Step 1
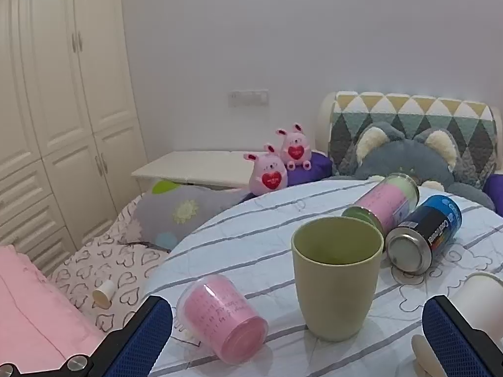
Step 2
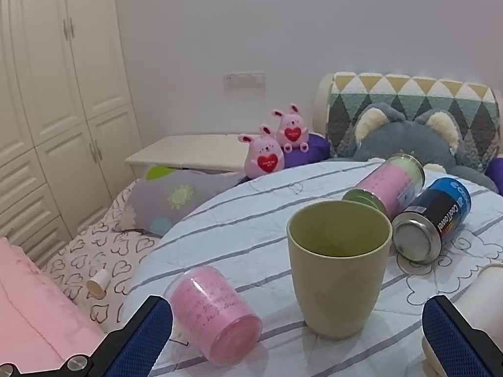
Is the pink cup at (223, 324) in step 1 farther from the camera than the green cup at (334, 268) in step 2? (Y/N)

Y

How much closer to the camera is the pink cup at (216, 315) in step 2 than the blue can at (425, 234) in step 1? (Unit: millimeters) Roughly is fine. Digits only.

106

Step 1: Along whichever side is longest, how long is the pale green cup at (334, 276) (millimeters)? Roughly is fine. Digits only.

121

